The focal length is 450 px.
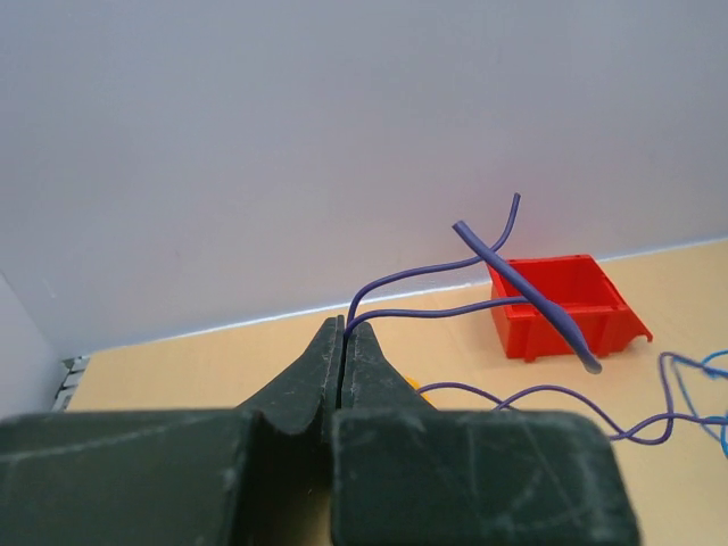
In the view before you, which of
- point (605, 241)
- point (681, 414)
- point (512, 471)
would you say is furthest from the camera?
point (605, 241)

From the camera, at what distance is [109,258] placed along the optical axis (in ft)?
1.921

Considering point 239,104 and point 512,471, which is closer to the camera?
point 512,471

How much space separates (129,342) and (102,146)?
11.62 inches

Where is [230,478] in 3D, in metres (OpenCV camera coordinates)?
(-0.011, 0.015, 0.034)

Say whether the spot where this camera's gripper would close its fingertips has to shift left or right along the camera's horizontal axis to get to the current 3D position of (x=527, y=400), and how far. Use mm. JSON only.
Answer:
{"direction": "right", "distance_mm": 188}

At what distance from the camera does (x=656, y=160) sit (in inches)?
25.31

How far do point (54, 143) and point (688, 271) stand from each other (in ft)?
2.881

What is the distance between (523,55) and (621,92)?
0.506 feet

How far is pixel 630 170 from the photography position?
64.4 centimetres

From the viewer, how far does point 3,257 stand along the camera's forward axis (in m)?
0.560

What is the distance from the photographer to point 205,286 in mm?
633

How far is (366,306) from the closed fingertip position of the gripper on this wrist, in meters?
0.527

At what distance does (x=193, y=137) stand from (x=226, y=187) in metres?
0.070

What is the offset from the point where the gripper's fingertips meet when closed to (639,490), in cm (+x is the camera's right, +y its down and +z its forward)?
(26.0, 18.1, 26.1)

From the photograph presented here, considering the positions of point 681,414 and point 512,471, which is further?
point 681,414

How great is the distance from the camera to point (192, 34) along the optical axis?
0.462 metres

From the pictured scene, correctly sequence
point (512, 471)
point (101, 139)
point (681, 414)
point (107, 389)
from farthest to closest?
point (107, 389) > point (101, 139) > point (681, 414) > point (512, 471)

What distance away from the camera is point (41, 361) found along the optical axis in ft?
2.016

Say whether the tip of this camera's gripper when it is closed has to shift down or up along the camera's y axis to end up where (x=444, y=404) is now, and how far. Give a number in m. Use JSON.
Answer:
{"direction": "down", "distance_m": 0.127}

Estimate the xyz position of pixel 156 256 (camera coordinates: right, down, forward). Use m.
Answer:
(-0.283, -0.031, 0.595)

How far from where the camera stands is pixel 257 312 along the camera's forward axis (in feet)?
2.201

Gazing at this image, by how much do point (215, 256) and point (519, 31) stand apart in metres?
0.473

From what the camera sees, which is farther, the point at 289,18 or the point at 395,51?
the point at 395,51

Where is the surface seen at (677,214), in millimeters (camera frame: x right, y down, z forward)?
(496, -104, 704)

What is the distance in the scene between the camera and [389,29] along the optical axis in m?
0.491

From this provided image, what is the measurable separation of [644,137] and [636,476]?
0.454 meters
